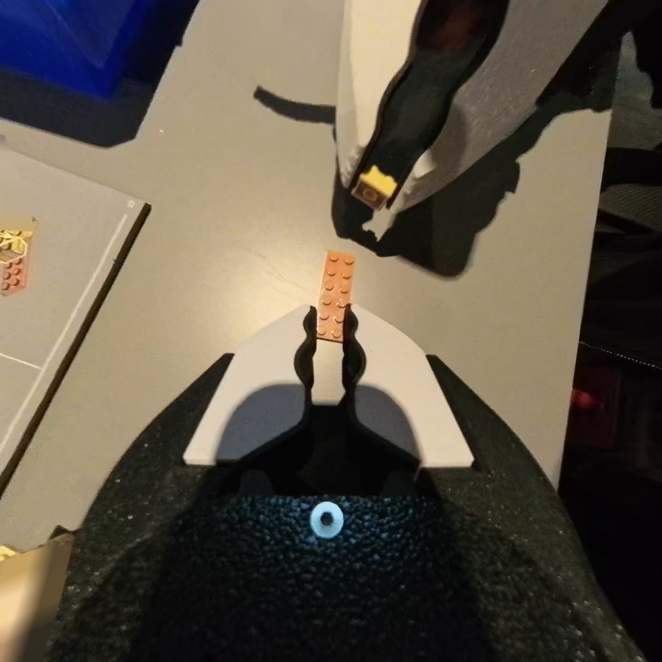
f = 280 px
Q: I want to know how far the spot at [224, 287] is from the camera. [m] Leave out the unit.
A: 0.143
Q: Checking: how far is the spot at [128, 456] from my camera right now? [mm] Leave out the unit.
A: 63
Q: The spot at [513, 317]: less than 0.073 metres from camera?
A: No.
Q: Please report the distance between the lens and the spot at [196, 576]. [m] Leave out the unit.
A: 0.043
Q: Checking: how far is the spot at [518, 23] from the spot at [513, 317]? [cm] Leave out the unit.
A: 12.2
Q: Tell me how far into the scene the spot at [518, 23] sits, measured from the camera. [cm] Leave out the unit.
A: 8.0
